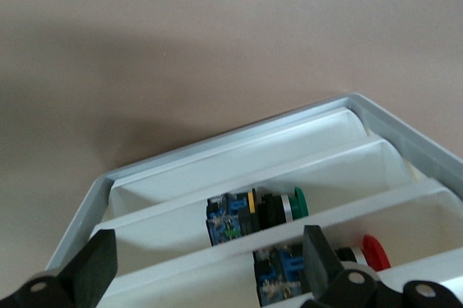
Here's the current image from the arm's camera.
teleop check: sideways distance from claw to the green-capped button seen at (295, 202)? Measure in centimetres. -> 5.9 cm to the right
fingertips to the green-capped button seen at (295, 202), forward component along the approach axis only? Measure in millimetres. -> 77 mm
